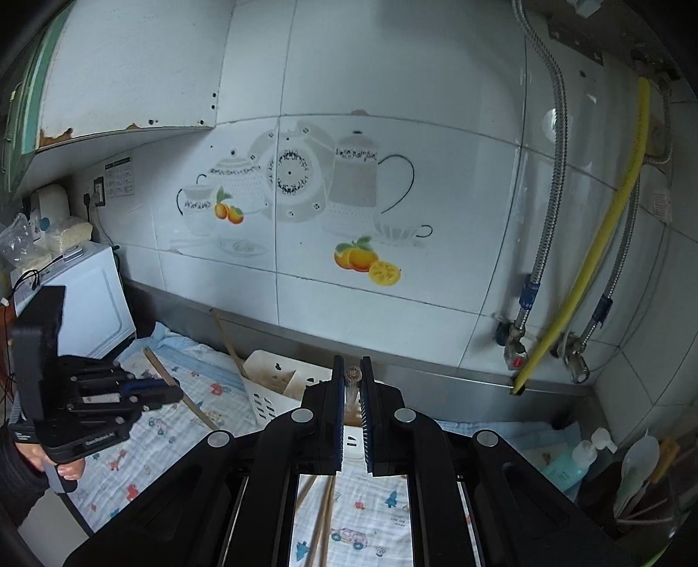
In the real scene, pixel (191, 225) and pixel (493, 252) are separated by 0.512m, point to point.
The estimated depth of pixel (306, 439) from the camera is 0.072m.
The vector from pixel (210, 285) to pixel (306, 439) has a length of 0.499m.
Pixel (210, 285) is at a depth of 0.490m.
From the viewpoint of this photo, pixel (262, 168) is 0.354m away.
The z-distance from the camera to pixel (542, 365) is 0.369m.
